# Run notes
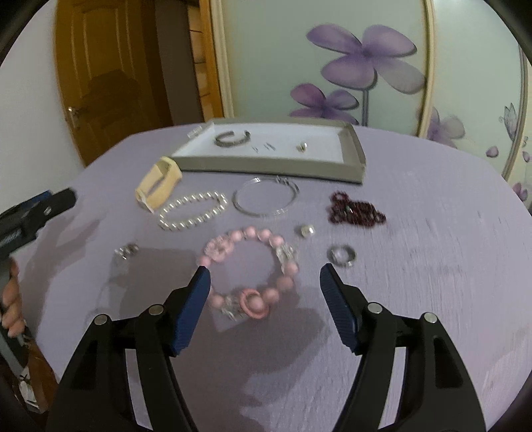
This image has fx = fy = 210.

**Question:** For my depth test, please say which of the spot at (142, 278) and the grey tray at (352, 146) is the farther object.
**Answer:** The grey tray at (352, 146)

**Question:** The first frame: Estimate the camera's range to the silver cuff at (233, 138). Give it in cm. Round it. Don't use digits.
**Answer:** Thirty-seven centimetres

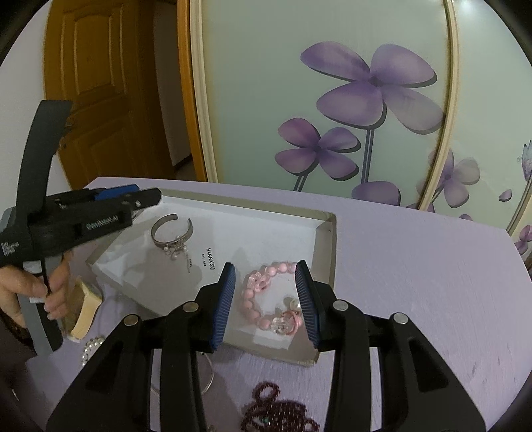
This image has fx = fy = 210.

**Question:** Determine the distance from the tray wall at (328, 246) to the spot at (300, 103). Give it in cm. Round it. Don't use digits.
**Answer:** Forty-seven centimetres

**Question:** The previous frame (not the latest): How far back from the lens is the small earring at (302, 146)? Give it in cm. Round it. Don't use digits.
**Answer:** Thirty-two centimetres

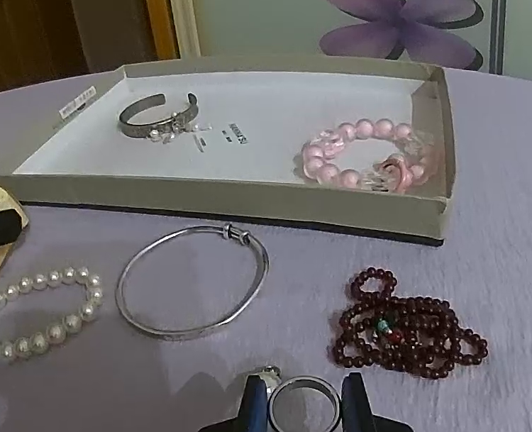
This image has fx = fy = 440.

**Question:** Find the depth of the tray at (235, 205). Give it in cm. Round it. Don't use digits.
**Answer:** Twenty-two centimetres

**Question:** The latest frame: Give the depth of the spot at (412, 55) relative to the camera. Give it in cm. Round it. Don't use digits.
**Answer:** Seventy centimetres

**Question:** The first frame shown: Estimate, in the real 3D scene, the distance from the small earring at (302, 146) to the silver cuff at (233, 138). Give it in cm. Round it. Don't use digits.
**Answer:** Fourteen centimetres

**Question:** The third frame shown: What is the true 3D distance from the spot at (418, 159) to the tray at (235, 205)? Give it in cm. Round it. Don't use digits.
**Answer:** Eleven centimetres

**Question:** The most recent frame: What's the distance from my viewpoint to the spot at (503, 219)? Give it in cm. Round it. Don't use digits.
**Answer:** Twenty-one centimetres

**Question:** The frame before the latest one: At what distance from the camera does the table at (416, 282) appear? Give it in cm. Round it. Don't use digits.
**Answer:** Nineteen centimetres

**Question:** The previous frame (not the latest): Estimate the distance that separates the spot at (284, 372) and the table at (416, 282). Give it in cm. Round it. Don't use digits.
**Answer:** Nineteen centimetres

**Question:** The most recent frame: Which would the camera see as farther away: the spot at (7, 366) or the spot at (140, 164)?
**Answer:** The spot at (140, 164)

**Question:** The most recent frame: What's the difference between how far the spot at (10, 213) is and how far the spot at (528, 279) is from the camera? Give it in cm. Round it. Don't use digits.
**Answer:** Four centimetres

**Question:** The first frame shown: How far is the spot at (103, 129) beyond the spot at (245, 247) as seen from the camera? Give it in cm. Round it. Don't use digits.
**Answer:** Eighty centimetres

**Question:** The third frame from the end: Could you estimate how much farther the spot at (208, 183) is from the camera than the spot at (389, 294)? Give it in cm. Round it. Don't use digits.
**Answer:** Thirteen centimetres

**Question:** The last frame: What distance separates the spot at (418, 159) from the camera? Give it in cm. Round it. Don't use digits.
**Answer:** Twenty-five centimetres

